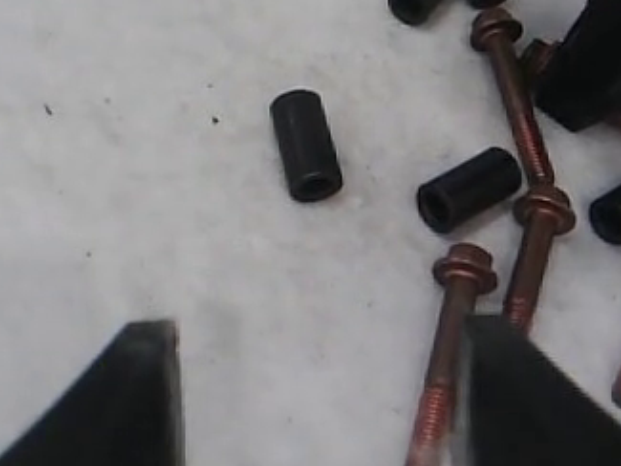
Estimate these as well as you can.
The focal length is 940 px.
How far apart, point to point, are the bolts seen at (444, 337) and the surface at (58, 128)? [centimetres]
Roughly 13.2 cm
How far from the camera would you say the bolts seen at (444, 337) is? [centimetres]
Roughly 27.9 cm
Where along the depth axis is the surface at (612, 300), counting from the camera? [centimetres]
Roughly 31.5 cm
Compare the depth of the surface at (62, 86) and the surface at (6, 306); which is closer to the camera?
The surface at (6, 306)
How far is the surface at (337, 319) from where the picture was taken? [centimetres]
Roughly 28.1 cm
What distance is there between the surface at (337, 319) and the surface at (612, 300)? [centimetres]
Roughly 9.7 cm
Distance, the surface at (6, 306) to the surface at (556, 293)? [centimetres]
Roughly 16.9 cm
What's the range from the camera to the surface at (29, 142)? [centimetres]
Roughly 28.4 cm
